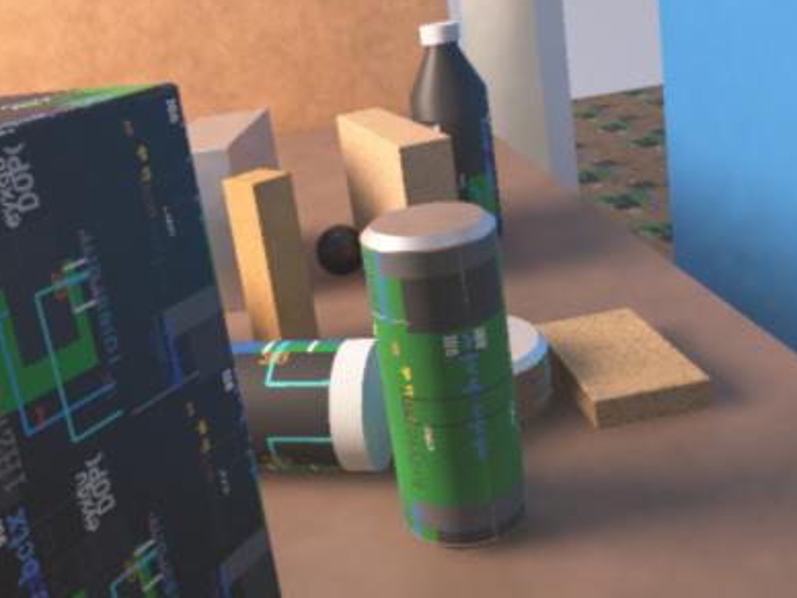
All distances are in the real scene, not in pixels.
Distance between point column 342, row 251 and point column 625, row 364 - 27.9 cm
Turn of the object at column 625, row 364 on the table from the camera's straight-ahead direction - 6°
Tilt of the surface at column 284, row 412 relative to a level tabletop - 68°
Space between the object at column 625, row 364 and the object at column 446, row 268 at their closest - 6.4 cm
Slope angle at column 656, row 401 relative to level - 89°
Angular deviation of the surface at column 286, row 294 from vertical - 0°
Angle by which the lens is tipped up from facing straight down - 69°
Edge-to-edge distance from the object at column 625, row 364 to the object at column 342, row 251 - 20.1 cm
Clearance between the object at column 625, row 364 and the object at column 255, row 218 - 13.4 cm
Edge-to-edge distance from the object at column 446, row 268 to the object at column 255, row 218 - 17.5 cm
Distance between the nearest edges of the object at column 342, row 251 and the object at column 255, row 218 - 10.8 cm
